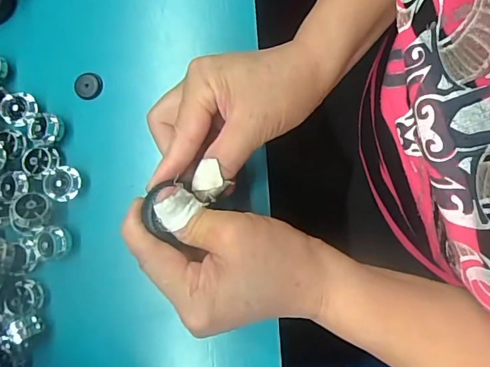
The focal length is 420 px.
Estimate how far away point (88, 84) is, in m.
0.33
